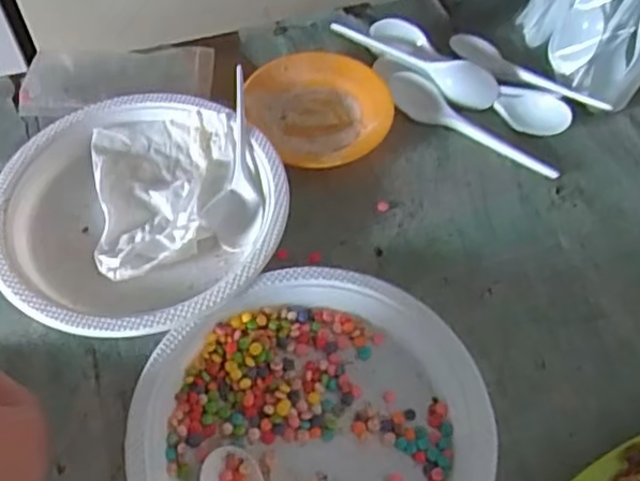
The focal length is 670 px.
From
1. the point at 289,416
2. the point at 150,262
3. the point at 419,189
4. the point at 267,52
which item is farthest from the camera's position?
the point at 267,52

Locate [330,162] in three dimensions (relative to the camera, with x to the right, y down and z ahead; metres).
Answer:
(0.008, -0.059, 0.513)

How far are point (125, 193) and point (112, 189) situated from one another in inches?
0.41

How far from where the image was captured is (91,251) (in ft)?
1.542

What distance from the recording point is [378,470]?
0.395m

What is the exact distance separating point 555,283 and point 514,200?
0.074 m

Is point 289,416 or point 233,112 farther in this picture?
point 233,112

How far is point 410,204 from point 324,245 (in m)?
0.076

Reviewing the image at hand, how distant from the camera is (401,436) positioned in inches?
15.88

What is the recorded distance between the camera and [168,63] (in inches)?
23.17

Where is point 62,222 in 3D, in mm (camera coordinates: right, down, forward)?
(-185, -13, 483)

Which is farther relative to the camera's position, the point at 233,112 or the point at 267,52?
the point at 267,52

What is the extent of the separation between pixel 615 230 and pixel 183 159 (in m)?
0.333

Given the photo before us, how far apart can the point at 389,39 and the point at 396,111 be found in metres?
0.077

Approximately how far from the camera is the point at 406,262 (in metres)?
0.481

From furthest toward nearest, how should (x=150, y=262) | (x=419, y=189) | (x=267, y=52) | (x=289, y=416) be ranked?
(x=267, y=52) > (x=419, y=189) > (x=150, y=262) > (x=289, y=416)

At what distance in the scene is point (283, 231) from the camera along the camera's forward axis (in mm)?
470

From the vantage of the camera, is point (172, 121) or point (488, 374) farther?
point (172, 121)

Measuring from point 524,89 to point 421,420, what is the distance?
0.983ft

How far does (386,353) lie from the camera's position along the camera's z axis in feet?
1.429

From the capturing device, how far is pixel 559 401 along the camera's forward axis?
0.425m

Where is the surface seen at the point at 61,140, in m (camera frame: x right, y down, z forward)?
(-0.198, -0.077, 0.514)

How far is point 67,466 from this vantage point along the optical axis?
15.56 inches
